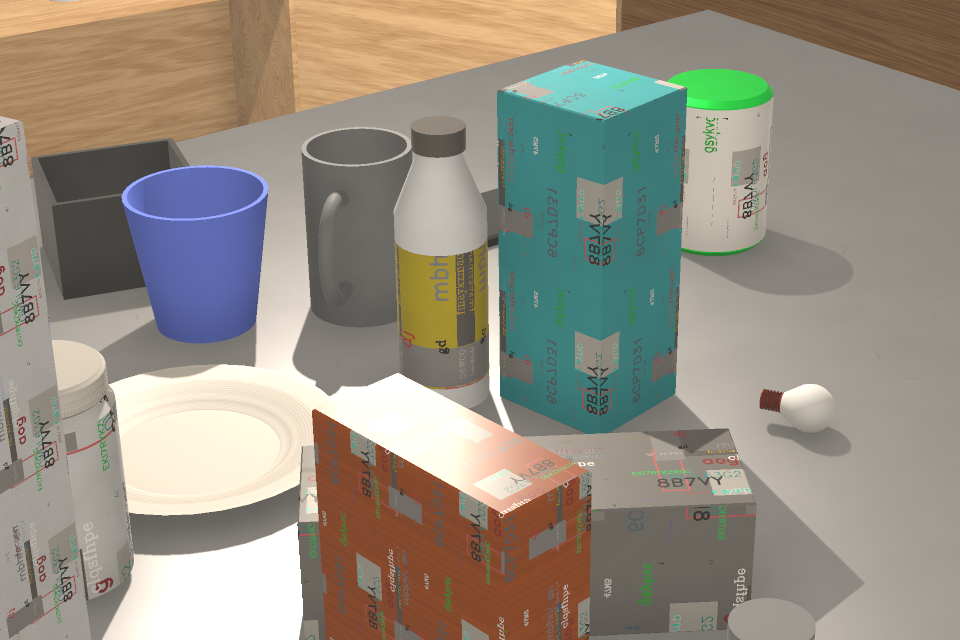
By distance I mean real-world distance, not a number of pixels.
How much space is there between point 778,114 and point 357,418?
34.93 inches

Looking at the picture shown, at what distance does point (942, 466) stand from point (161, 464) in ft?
1.377

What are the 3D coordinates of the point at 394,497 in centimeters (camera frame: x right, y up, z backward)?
(-3.0, -6.3, -64.0)

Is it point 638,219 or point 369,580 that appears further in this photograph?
point 638,219

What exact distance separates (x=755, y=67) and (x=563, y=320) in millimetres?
658

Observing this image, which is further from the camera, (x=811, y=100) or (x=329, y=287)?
(x=811, y=100)

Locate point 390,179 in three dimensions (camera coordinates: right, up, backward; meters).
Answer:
(-0.054, 0.085, -1.096)

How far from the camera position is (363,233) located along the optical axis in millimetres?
1104

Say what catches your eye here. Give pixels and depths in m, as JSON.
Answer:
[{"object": "cup", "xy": [200, 253], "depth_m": 1.078}, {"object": "box", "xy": [590, 242], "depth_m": 0.955}]

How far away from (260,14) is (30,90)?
27.3cm

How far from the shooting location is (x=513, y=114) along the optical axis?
3.157 ft

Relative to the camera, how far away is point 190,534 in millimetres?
921

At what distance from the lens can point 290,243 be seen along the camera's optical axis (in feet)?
4.101

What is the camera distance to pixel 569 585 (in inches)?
24.89

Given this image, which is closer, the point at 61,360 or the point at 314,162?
the point at 61,360

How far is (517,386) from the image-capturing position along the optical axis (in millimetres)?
1033

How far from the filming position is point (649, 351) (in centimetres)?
101.3

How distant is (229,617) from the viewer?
0.856 metres
